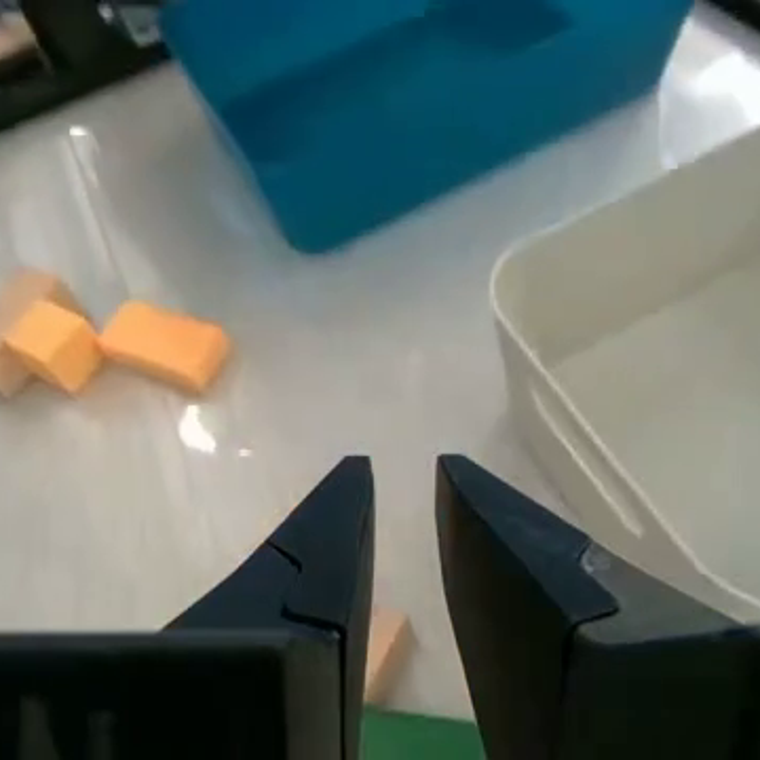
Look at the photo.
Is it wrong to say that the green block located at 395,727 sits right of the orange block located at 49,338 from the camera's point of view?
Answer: no
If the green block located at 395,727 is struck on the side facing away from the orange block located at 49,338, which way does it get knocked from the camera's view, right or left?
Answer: left
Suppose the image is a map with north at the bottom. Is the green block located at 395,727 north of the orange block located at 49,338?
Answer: yes
